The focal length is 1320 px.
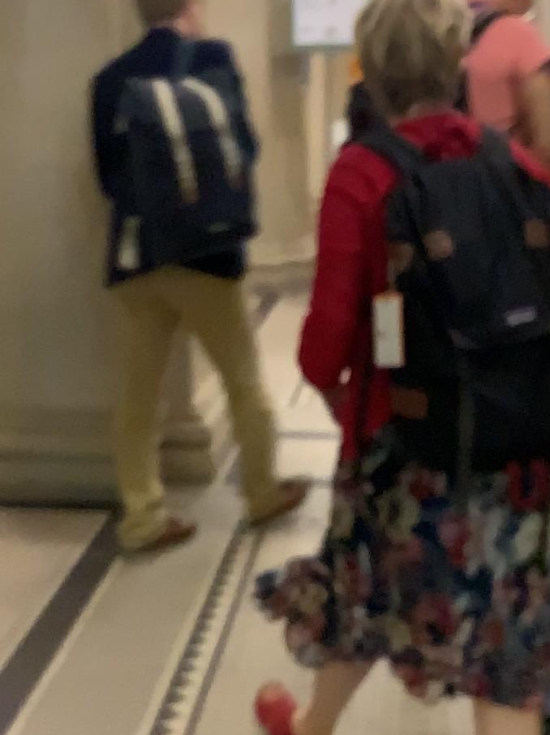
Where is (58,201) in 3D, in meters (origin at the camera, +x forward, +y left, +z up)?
(4.40, 0.71, 0.54)

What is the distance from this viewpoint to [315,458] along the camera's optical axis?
14.7 ft

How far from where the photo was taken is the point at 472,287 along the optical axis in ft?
6.62

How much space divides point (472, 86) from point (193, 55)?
0.77 metres

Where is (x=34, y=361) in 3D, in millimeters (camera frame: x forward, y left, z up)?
(4500, 818, 23)

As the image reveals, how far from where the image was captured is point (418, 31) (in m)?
2.17

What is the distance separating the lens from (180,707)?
303 centimetres

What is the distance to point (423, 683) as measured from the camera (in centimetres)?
225

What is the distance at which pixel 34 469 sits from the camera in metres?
4.53

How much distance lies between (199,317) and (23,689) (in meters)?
1.24

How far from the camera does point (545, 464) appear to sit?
2042 mm

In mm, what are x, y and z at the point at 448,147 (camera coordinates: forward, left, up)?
(2151, -277, 349)

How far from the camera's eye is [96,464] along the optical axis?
175 inches

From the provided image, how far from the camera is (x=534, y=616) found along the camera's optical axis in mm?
2237
